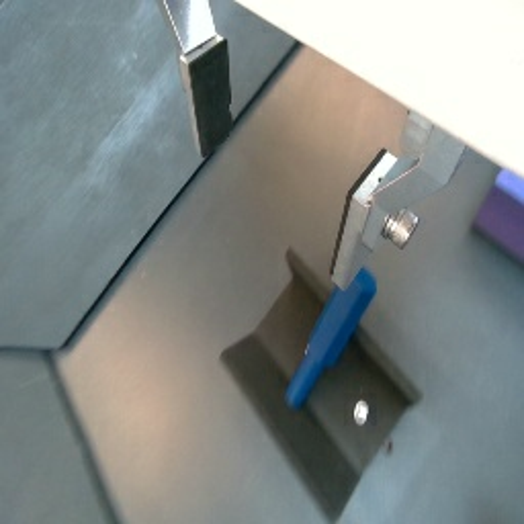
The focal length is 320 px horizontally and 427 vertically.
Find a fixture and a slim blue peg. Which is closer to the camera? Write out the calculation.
Fixture: at (279, 379), depth ≈ 26.3 cm
Slim blue peg: at (334, 338), depth ≈ 21.2 cm
Compare the depths: 21.2 < 26.3
Answer: slim blue peg
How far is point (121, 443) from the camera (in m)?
0.299
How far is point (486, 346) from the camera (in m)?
0.241
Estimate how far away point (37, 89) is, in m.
0.303
